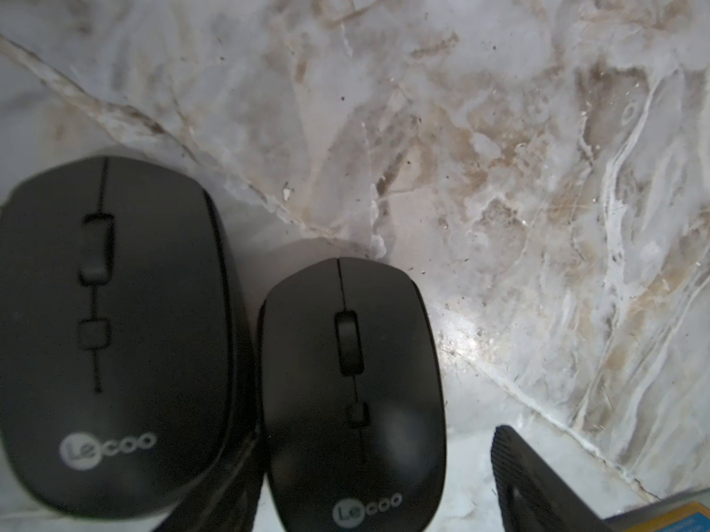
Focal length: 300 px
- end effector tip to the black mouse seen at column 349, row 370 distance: 2.6 cm
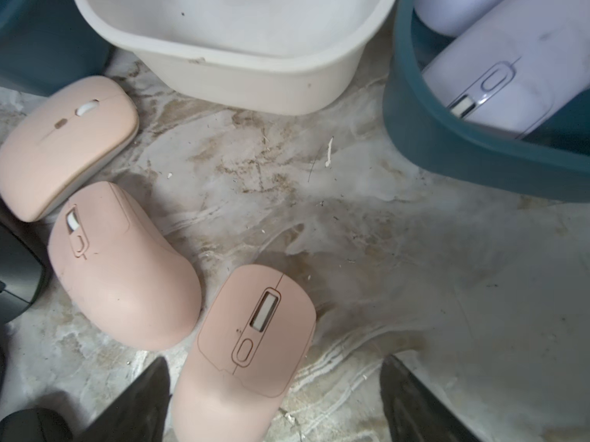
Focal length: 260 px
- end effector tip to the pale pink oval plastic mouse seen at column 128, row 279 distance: 9.7 cm
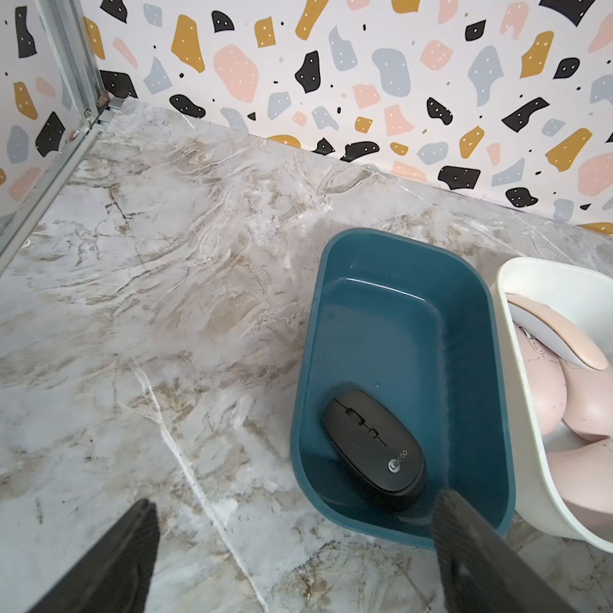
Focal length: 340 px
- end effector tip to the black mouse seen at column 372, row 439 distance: 19.9 cm
